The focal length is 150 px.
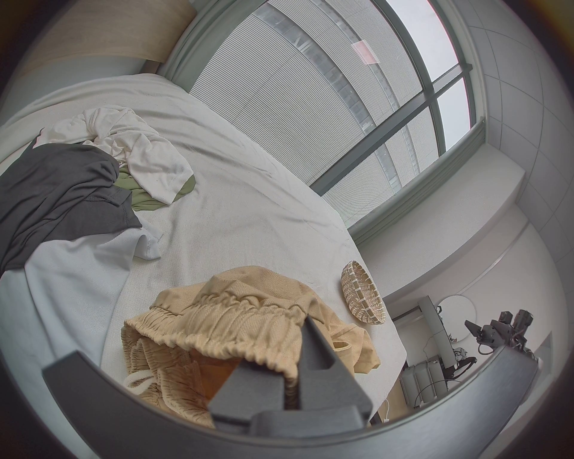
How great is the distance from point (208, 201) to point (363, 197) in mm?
1631

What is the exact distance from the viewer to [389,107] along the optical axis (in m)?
1.015

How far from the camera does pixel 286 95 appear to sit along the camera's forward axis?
0.902 metres

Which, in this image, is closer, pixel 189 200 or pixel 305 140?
pixel 189 200

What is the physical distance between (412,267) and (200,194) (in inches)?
81.45

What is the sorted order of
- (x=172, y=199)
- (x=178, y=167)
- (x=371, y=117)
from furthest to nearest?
(x=371, y=117) → (x=178, y=167) → (x=172, y=199)

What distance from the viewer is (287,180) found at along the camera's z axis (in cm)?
92.7

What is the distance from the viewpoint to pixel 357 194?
5.046 feet

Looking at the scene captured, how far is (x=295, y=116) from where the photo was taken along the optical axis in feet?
3.362

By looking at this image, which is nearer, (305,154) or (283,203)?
(283,203)

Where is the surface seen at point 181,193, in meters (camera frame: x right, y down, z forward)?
(-0.220, -0.076, 0.282)

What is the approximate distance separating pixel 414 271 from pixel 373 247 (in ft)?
1.975

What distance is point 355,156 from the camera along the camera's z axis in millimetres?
1256

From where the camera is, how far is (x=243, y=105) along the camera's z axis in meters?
0.891

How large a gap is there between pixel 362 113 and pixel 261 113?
2.831 feet

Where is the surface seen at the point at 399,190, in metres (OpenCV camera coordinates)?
(1.345, -0.468, 1.558)

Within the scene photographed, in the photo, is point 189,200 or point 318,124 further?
point 318,124

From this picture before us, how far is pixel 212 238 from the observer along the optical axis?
285 mm

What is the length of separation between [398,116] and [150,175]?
1.768 m

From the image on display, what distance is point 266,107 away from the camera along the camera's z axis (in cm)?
93.6

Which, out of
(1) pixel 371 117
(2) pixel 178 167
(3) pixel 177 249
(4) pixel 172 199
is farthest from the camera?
(1) pixel 371 117

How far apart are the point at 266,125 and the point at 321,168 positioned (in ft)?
2.076

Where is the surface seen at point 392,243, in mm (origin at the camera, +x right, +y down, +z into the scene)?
(1331, 171, 1708)
